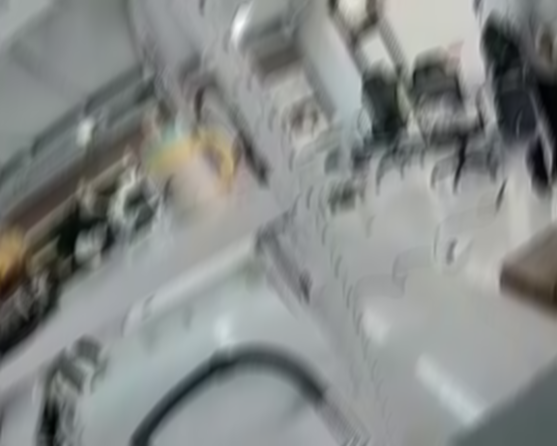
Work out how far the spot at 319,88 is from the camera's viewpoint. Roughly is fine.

604 centimeters

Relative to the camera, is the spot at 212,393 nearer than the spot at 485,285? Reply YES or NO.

YES

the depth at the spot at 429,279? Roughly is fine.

186 centimeters

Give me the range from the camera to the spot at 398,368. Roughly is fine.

133 centimeters

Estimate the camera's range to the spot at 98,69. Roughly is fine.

72 centimeters

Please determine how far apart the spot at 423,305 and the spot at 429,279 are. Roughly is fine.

26 centimeters

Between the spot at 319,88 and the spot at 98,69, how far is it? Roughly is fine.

583 centimeters

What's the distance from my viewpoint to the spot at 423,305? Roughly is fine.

166 centimeters

